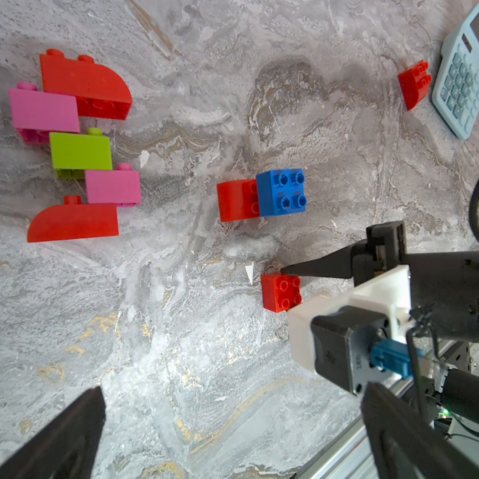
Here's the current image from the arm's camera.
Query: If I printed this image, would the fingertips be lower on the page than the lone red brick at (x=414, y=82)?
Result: Yes.
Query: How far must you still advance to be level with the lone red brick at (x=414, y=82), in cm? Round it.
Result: 34 centimetres more.
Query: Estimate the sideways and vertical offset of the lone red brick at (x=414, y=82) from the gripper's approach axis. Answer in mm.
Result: You'd move 238 millimetres to the right and 108 millimetres up.
